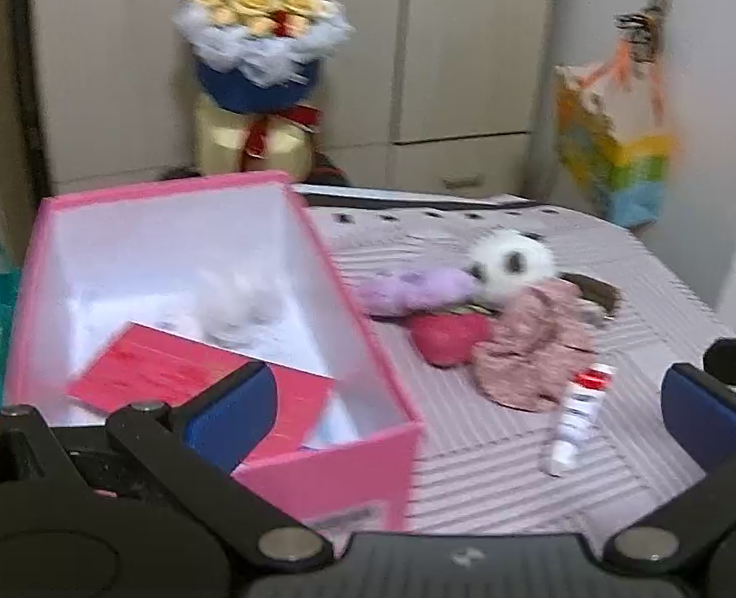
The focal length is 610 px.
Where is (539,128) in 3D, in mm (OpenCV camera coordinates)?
(398, -399, 1337)

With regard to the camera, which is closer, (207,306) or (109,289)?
(207,306)

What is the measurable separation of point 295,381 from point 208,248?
16.3 cm

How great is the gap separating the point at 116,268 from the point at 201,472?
0.457 m

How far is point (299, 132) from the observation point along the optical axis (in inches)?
37.58

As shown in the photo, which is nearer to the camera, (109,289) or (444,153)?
(109,289)

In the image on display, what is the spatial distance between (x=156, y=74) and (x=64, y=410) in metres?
0.810

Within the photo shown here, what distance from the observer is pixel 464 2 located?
1.118m

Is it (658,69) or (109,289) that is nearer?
(109,289)

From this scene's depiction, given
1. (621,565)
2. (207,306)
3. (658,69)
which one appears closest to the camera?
(621,565)

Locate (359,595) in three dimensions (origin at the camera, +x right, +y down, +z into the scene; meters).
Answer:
(-0.002, 0.029, 0.055)

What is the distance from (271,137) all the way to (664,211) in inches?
27.09

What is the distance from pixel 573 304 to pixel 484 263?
0.084m

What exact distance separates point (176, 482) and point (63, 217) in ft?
1.460

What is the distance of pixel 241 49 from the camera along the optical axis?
2.533ft

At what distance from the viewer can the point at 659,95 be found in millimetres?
905

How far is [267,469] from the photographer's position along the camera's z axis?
0.864 ft

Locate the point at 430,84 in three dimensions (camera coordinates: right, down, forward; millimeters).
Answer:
(125, -448, 1208)

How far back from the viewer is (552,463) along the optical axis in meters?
0.388

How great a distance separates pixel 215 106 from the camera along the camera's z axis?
3.025ft

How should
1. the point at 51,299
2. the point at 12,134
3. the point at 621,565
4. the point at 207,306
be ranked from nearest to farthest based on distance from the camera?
the point at 621,565
the point at 51,299
the point at 207,306
the point at 12,134

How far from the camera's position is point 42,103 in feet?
3.142

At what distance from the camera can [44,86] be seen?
0.942m
